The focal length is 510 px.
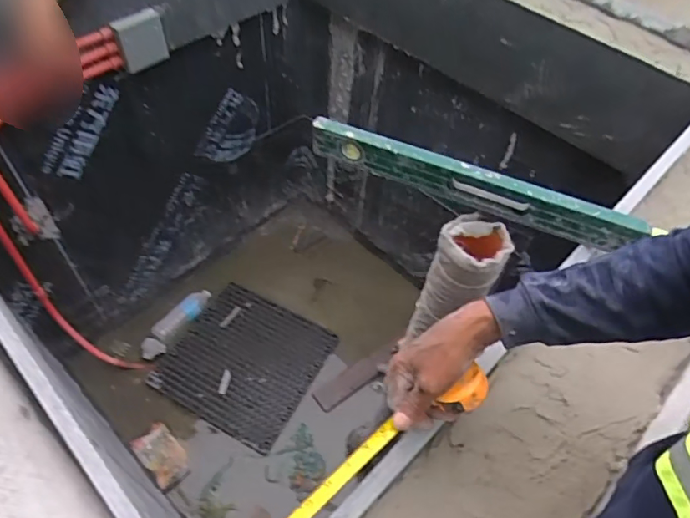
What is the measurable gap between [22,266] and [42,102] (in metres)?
0.49

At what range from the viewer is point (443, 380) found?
493mm

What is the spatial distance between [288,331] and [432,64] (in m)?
1.05

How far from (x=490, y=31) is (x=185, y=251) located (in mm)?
1298

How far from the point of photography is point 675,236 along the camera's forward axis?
0.44m

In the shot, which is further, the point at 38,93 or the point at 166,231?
the point at 166,231

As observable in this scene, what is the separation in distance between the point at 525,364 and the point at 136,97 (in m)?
1.23

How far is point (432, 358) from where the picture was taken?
1.613ft

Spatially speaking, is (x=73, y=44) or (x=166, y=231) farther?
(x=166, y=231)

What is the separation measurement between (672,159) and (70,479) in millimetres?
985

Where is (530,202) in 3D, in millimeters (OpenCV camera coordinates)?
(253, -77, 696)

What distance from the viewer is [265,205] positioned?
211.7 cm

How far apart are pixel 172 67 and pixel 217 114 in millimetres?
253

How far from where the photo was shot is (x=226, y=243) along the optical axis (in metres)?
2.04

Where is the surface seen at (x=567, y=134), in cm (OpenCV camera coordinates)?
(52.5, -29.3, 120.5)

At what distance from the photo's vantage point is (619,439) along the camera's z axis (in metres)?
0.59

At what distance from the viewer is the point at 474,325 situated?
48.6 centimetres

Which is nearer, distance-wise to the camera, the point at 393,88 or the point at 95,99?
the point at 95,99

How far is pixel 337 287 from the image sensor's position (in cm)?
199.0

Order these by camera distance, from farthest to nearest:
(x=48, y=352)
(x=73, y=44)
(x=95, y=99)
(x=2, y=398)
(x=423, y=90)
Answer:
(x=48, y=352) → (x=423, y=90) → (x=95, y=99) → (x=73, y=44) → (x=2, y=398)

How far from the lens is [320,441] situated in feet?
5.45

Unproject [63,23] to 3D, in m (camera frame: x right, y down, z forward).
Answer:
(-0.632, -0.529, 1.149)

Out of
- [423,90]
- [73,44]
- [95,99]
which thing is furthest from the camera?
[423,90]
